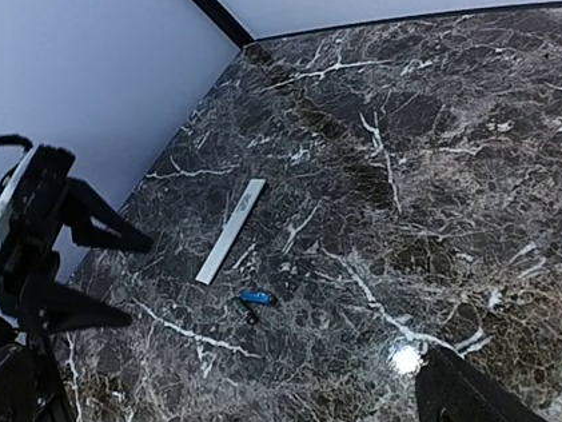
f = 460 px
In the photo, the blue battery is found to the right of the gripper.
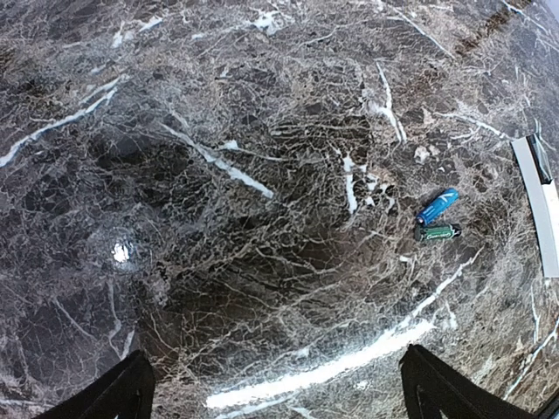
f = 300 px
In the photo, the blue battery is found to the right of the gripper.
